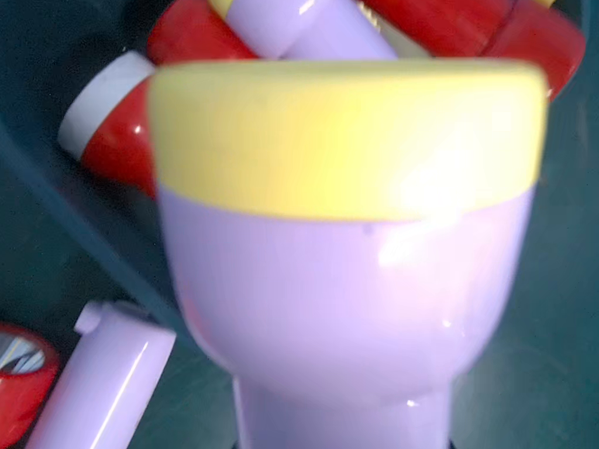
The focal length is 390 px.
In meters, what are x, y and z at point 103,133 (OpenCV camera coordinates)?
(-0.073, -0.033, 0.154)

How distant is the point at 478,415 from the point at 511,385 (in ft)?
0.098

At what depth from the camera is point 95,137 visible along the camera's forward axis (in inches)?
6.09

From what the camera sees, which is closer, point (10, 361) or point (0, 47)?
point (0, 47)

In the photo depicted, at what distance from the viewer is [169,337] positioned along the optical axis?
0.602ft

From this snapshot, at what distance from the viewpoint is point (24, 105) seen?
0.485 feet

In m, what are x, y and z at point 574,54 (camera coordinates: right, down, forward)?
(0.112, -0.064, 0.145)

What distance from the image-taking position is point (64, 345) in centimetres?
19.9

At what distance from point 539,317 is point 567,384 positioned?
5.4 centimetres

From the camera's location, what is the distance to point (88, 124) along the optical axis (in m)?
0.153

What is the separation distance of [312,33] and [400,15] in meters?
0.039

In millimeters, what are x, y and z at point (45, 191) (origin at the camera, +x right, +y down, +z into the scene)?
(-82, -11, 136)

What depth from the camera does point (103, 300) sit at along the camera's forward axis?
0.202 meters

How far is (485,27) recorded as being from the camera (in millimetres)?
148

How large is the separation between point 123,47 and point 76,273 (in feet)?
0.341

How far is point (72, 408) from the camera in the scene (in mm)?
175

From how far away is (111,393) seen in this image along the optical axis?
0.576ft

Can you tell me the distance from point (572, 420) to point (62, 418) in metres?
0.311

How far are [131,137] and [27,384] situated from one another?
0.099 meters
